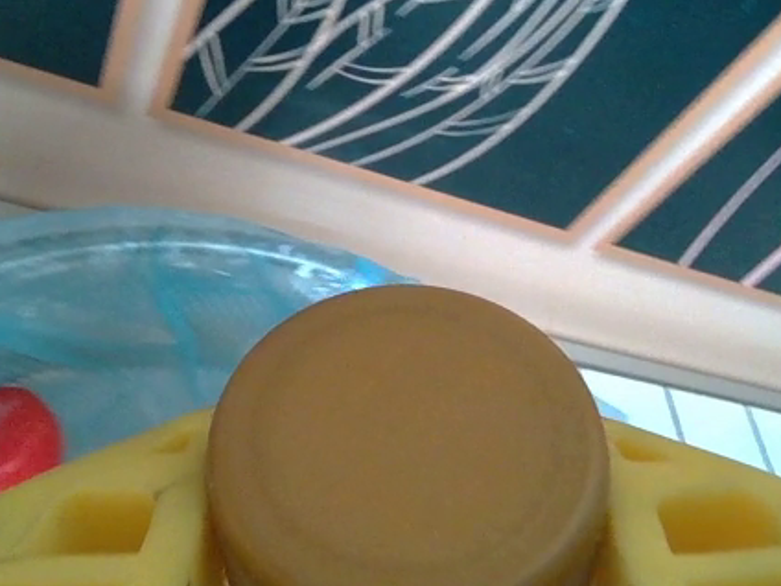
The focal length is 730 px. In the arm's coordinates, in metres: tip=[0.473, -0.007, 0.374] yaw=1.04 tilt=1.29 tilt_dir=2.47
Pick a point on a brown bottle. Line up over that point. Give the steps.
Brown bottle: at (407, 468)
Going straight down, the gripper lands at: (392, 453)
Offset right in the picture ≈ -0.008 m (as if seen from straight overhead; perspective puts the point's pixel right of the landing spot)
Offset up in the picture ≈ -0.013 m
Picture right, in the arm's axes = (cos(yaw), sin(yaw)) = (cos(1.04), sin(1.04)) = (0.506, 0.862)
Picture up, in the arm's axes = (-sin(yaw), cos(yaw)) = (-0.862, 0.506)
Move = offset right * picture right + offset up * picture up = -0.008 * (0.506, 0.862) + (-0.013) * (-0.862, 0.506) = (0.007, -0.013) m
New position = tip + move = (0.473, -0.007) + (0.007, -0.013) = (0.480, -0.020) m
Length of the move = sqrt(0.007^2 + (-0.013)^2) = 0.015 m
Lined up already (within 0.02 m)? 0.015 < 0.02, so yes
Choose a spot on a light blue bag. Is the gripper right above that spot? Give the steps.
Light blue bag: at (120, 314)
Going straight down, the gripper lands at: (392, 453)
Offset right in the picture ≈ -0.034 m
Offset up in the picture ≈ 0.075 m
Picture right, in the arm's axes = (cos(yaw), sin(yaw)) = (cos(1.04), sin(1.04)) = (0.506, 0.862)
Picture up, in the arm's axes = (-sin(yaw), cos(yaw)) = (-0.862, 0.506)
Move = offset right * picture right + offset up * picture up = -0.034 * (0.506, 0.862) + 0.075 * (-0.862, 0.506) = (-0.082, 0.009) m
New position = tip + move = (0.473, -0.007) + (-0.082, 0.009) = (0.391, 0.002) m
Length of the move = sqrt((-0.082)^2 + 0.009^2) = 0.082 m
Lined up (within 0.02 m)? 0.082 >= 0.02, so no
